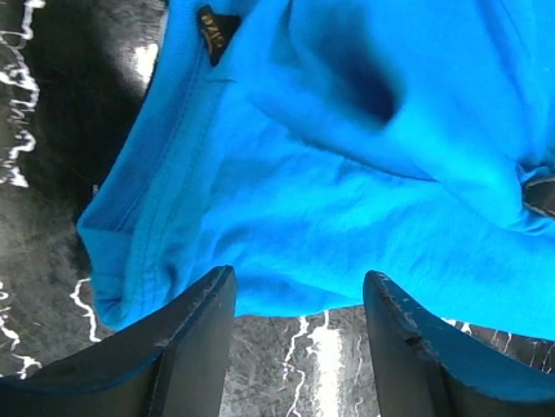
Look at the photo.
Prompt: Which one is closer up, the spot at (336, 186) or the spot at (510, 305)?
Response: spot at (336, 186)

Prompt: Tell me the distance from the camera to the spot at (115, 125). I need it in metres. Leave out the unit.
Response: 0.169

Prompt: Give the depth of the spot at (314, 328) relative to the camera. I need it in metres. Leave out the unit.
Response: 0.240

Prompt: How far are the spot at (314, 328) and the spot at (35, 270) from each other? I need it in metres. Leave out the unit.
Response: 0.125

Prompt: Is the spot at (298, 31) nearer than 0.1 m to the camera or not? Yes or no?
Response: no

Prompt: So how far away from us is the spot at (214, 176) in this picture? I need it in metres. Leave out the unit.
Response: 0.175

